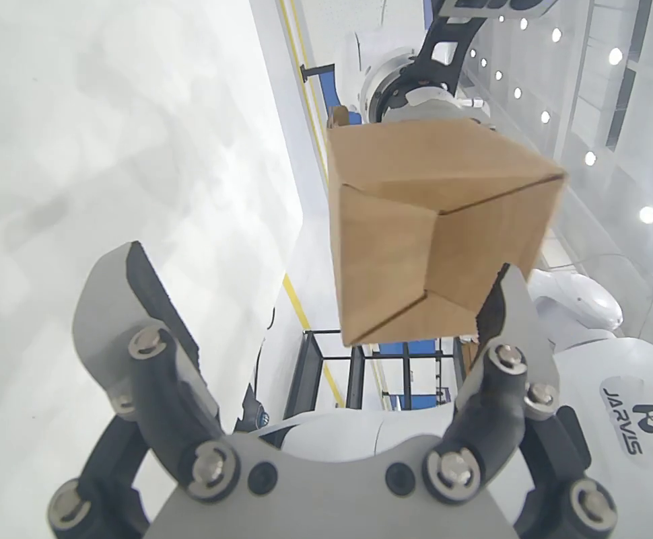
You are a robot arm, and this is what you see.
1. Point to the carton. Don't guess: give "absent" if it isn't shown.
(436, 227)
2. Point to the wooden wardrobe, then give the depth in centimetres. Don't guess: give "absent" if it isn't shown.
absent
